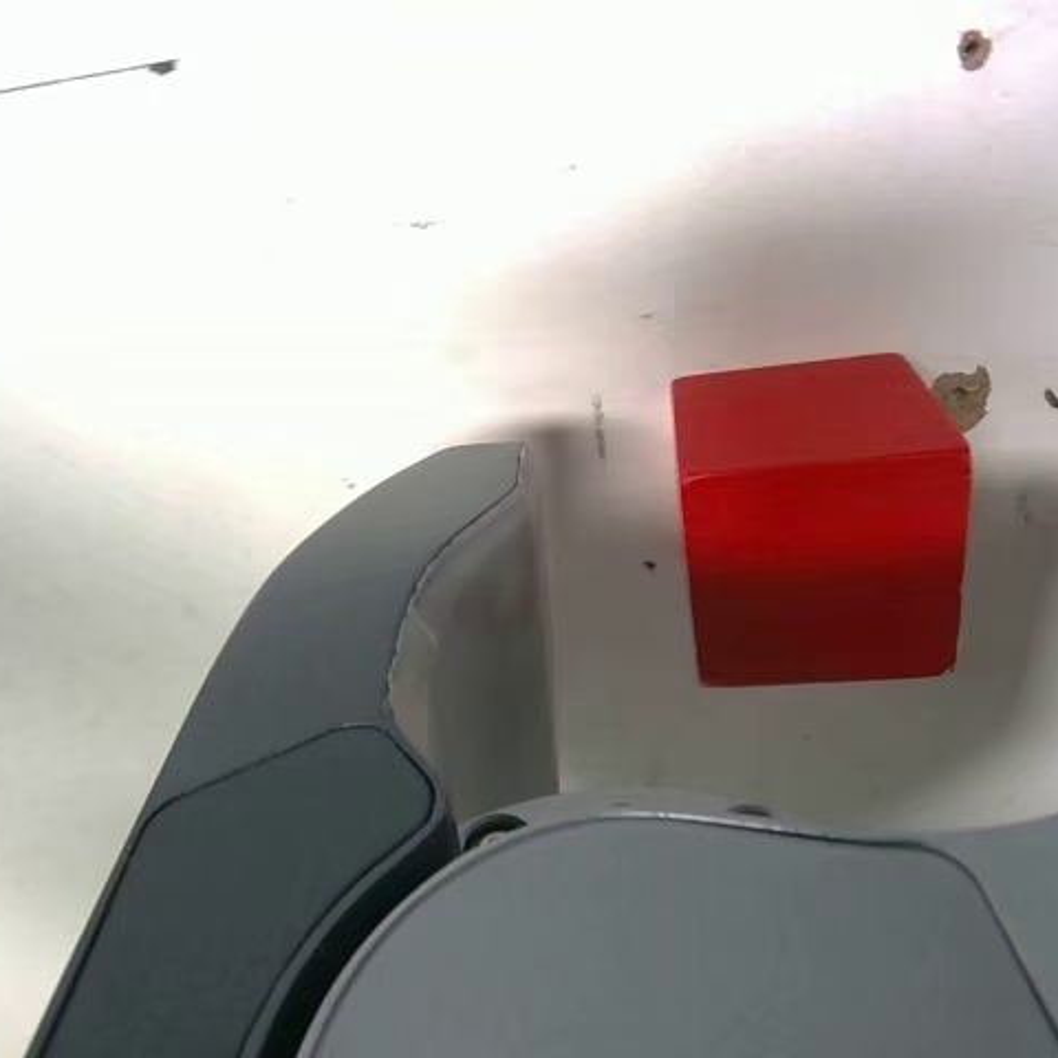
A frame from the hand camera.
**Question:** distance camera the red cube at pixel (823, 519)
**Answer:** 123 mm

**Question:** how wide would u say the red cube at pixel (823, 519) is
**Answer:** 40 mm

